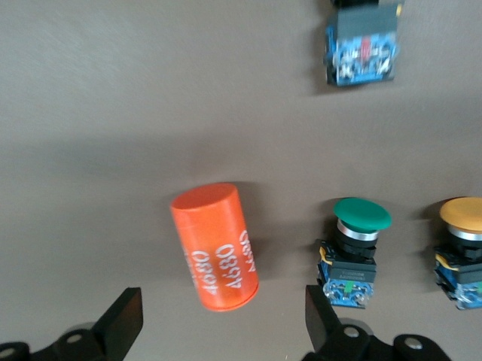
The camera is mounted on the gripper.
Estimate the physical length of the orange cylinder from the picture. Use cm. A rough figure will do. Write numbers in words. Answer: Nine centimetres
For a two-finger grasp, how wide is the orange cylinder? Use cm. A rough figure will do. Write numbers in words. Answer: Five centimetres
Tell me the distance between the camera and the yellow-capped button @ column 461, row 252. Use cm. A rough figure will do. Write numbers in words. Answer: Twenty-one centimetres
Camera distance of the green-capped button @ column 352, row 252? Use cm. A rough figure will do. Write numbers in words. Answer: Twenty centimetres
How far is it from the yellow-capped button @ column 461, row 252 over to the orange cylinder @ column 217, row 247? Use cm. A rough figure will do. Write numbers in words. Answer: Seventeen centimetres
